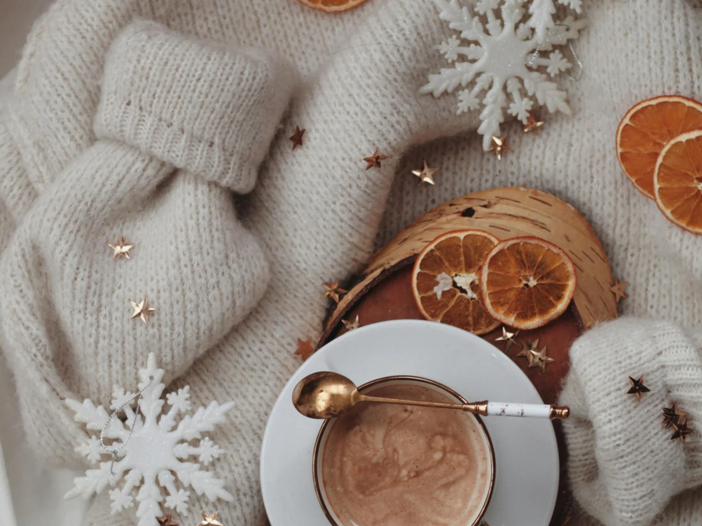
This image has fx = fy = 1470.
1. Estimate how far from the lens the wooden slice coaster is. Use cm. Number only.
75.7
2. What's the real length of the gold spoon, longest dimension? Use cm. Number only.
13.2
3. How far does the white saucer lie from the point of view of this shot? Use cm. Number only.
73.9
4. Guess how far the hot chocolate in cup is from the lens. Use cm. Number only.
71.8
5. How far is the white saucer at (506,504) away from the wooden slice coaster at (554,337)? Use cm. Number only.
9.0
